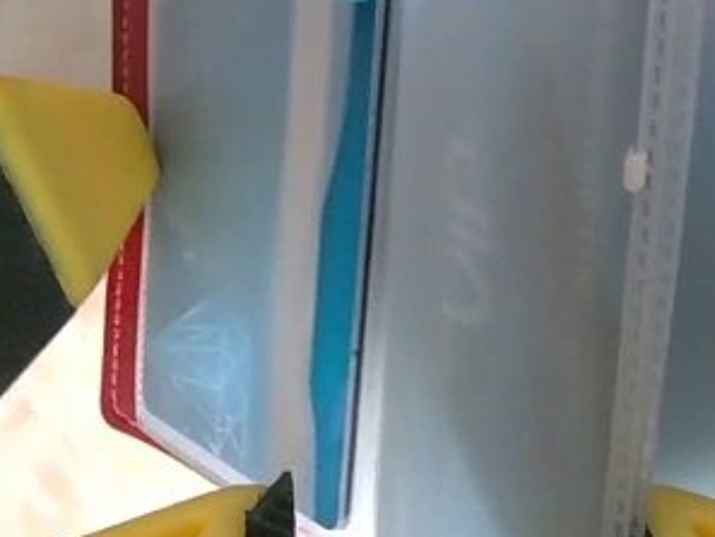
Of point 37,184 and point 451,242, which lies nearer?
point 451,242

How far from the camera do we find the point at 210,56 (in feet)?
0.49

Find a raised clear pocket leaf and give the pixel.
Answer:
(513, 261)

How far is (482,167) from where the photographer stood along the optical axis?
10.4 cm

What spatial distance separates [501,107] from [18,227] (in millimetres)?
72

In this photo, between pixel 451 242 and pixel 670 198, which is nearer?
pixel 670 198

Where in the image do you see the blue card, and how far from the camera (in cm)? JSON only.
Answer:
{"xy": [355, 237], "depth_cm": 13.2}

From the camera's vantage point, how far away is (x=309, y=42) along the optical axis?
0.431 feet

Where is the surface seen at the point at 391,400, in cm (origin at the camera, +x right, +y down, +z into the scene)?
(0.5, 1.7, 12.9)

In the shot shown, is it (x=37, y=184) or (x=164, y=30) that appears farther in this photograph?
(x=164, y=30)

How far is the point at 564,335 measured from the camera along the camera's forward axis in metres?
0.09

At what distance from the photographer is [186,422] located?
0.554 feet

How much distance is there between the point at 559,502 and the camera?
9.4 centimetres

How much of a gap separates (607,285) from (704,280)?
0.03 m

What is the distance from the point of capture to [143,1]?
16.4 cm

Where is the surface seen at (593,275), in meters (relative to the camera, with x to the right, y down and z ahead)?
(0.022, 0.001, 0.087)

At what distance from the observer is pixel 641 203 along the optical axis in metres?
0.08

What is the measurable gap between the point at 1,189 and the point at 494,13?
73mm

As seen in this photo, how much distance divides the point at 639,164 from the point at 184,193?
0.316 feet
